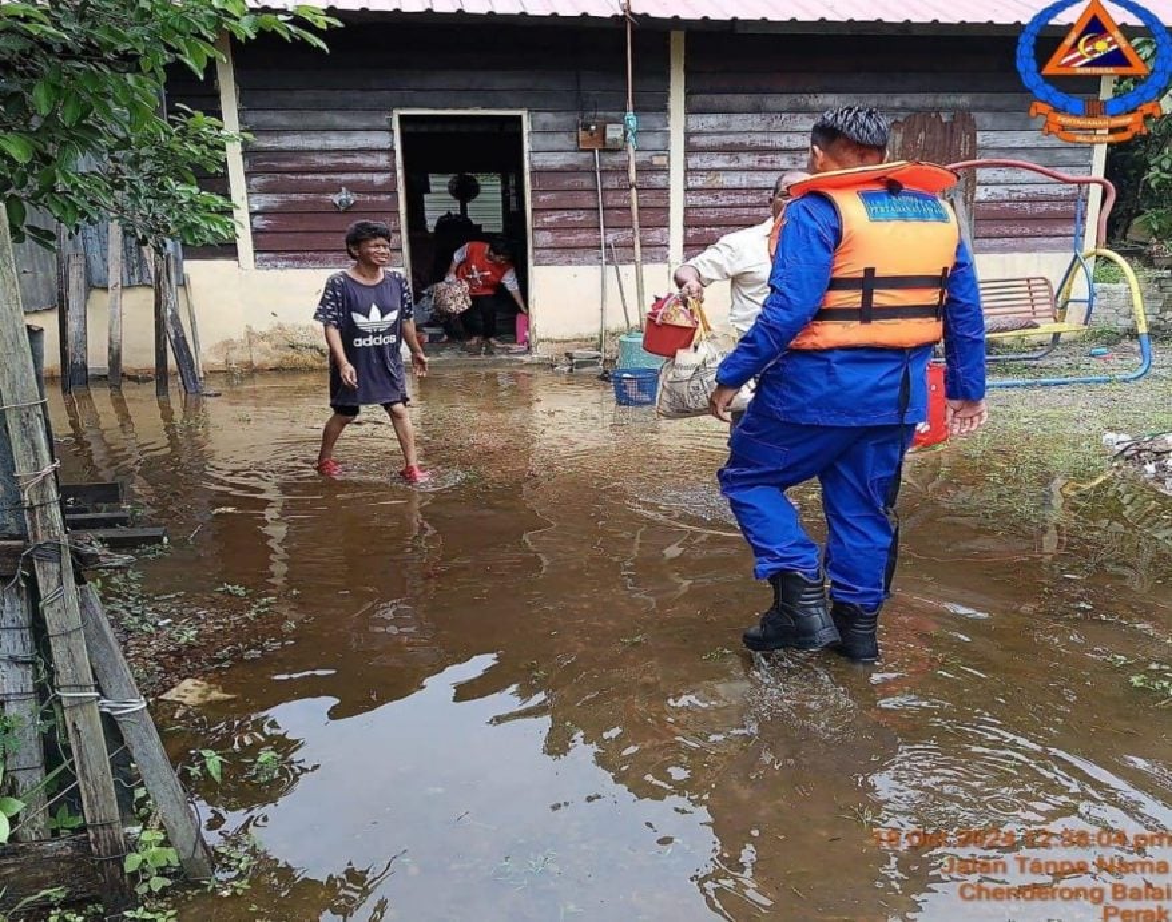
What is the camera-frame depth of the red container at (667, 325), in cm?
386.5
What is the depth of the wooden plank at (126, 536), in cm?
252.3
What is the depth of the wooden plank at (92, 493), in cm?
392.6
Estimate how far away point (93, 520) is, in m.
2.975
